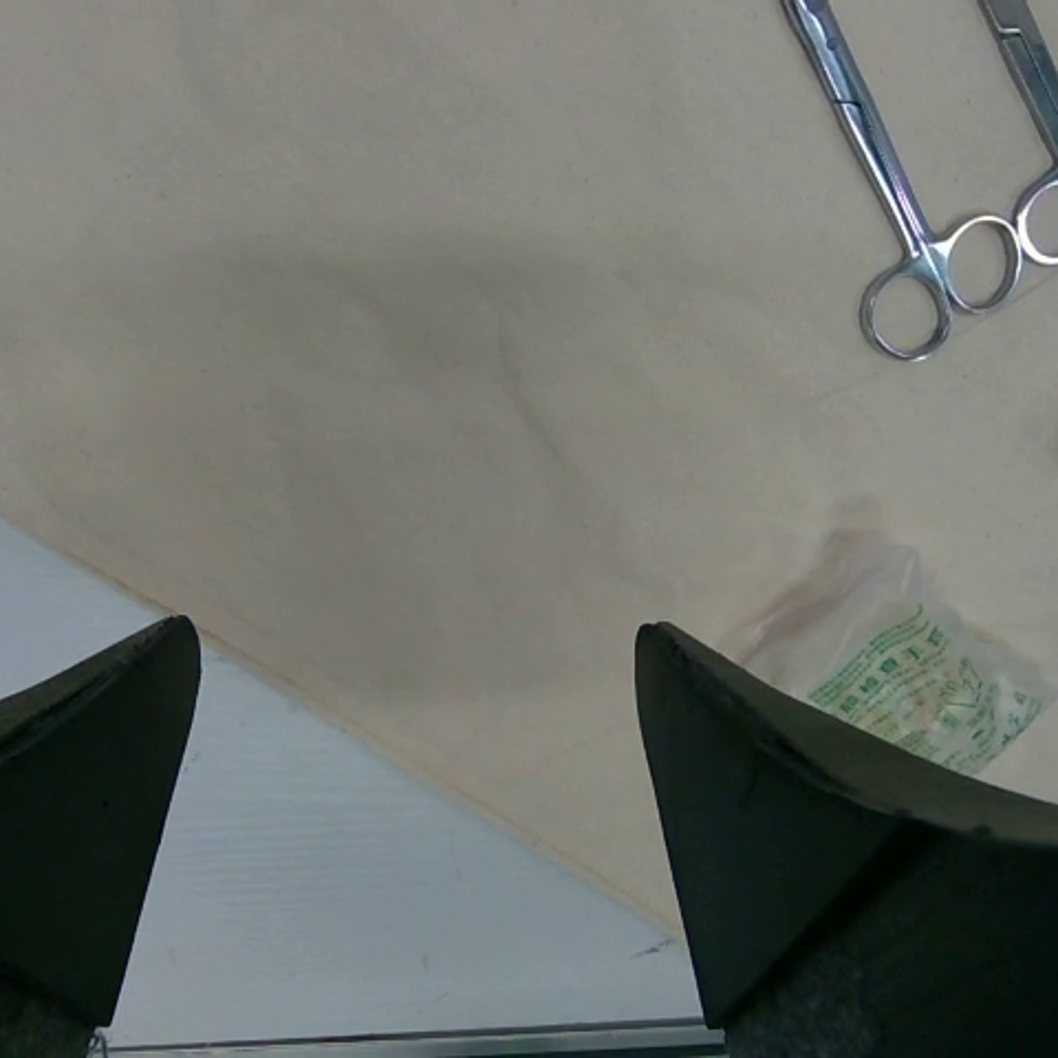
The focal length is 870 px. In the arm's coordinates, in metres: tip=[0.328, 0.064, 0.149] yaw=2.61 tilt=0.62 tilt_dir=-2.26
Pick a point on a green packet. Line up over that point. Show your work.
Green packet: pixel (904, 686)
Going straight down, the gripper lands at: (392, 483)
Error right in the picture: about 0.167 m
Error up in the picture: about -0.067 m
Picture right, in the arm's axes = (cos(yaw), sin(yaw)) = (cos(2.61), sin(2.61)) = (-0.862, 0.507)
Picture up, in the arm's axes = (-sin(yaw), cos(yaw)) = (-0.507, -0.862)
Move = error right * picture right + error up * picture up = 0.167 * (-0.862, 0.507) + (-0.067) * (-0.507, -0.862) = (-0.110, 0.142) m
New position = tip + move = (0.328, 0.064) + (-0.110, 0.142) = (0.218, 0.206) m
Distance to move = sqrt((-0.110)^2 + 0.142^2) = 0.180 m
Lined up already (within 0.02 m)? 0.180 >= 0.02, so no
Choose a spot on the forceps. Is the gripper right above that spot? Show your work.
Forceps: pixel (893, 199)
Going straight down, the gripper lands at: (392, 483)
Error right in the picture: about 0.155 m
Error up in the picture: about 0.087 m
Picture right, in the arm's axes = (cos(yaw), sin(yaw)) = (cos(2.61), sin(2.61)) = (-0.862, 0.507)
Picture up, in the arm's axes = (-sin(yaw), cos(yaw)) = (-0.507, -0.862)
Move = error right * picture right + error up * picture up = 0.155 * (-0.862, 0.507) + 0.087 * (-0.507, -0.862) = (-0.178, 0.004) m
New position = tip + move = (0.328, 0.064) + (-0.178, 0.004) = (0.150, 0.068) m
Distance to move = sqrt((-0.178)^2 + 0.004^2) = 0.178 m
Lined up (within 0.02 m)? 0.178 >= 0.02, so no
